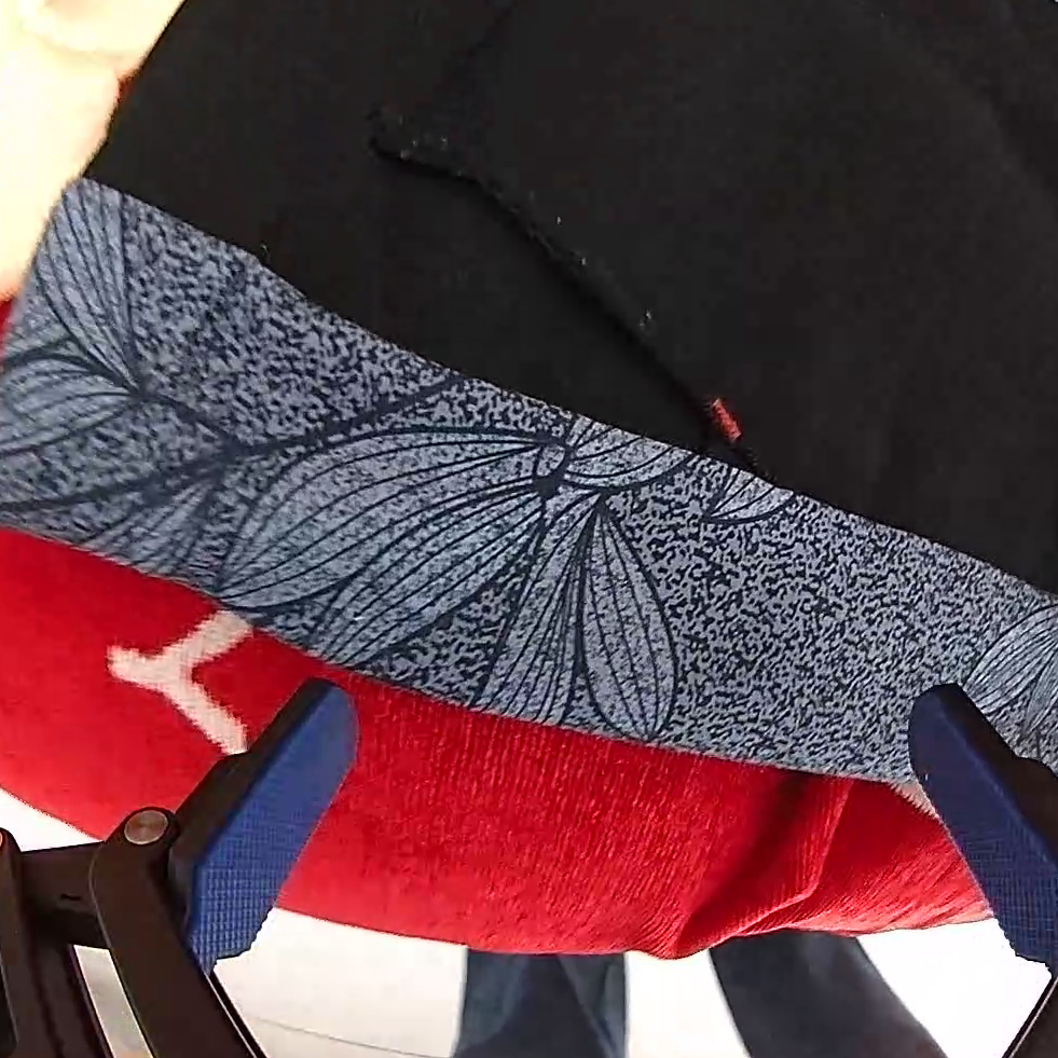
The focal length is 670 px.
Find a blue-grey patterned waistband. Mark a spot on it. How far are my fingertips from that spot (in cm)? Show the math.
Where the fingertips would meet: pixel (625, 665), depth ≈ 13.1 cm
Blue-grey patterned waistband: pixel (457, 538), depth ≈ 11.1 cm
Forward = object depth − fingertip depth = 11.1 − 13.1 = -2.0 cm
Right of the fingertips ≈ -2.9 cm
Down from the fingertips ≈ -2.7 cm
Straight-line distance = √(forward² + right² + down²) = √((-2.0)² + (-2.9)² + (-2.7)²) = 4.4 cm
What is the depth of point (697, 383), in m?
0.114
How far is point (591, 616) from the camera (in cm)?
11.7
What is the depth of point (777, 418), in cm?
11.8
